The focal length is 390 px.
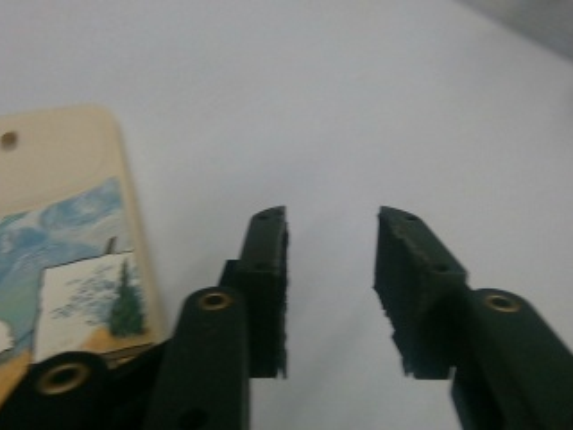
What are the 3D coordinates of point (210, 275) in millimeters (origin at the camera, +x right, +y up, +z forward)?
(-34, -27, 175)

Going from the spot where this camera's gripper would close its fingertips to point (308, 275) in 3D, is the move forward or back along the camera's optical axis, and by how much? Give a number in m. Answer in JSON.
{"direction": "forward", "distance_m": 0.066}

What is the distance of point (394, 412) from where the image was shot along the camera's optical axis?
0.152m

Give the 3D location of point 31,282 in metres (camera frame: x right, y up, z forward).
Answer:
(-0.102, -0.027, 0.157)

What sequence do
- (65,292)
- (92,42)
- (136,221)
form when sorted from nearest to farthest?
1. (65,292)
2. (136,221)
3. (92,42)

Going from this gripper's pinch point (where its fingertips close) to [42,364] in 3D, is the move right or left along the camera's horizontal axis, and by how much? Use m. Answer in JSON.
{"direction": "left", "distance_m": 0.051}

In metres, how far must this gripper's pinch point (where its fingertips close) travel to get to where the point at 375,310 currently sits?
0.074

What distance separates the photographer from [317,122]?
228mm

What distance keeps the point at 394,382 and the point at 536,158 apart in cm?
16.6

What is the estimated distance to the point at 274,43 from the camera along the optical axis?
10.35 inches

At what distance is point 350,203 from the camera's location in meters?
0.201

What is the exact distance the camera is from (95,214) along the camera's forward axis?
6.97 inches

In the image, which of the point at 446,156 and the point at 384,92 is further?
the point at 384,92

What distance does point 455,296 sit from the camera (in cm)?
7.4

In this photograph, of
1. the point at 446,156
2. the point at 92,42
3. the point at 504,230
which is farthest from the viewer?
the point at 92,42

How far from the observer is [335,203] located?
20.0 centimetres

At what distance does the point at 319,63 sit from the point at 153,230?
15.4 cm

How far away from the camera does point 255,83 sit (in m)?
0.240

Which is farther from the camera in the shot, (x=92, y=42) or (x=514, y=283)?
(x=92, y=42)

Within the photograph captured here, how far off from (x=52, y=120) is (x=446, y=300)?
21.1 cm

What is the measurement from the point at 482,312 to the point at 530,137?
22.2 centimetres

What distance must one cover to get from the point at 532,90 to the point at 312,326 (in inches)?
9.12

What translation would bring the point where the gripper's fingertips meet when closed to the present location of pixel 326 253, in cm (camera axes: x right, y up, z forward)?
(0.6, -1.1, 7.2)

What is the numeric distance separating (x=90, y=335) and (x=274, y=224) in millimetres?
96

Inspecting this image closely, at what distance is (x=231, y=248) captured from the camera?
0.182 metres

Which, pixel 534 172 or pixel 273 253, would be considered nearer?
pixel 273 253

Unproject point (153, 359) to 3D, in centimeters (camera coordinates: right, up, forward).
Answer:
(-2.3, -2.5, 6.7)
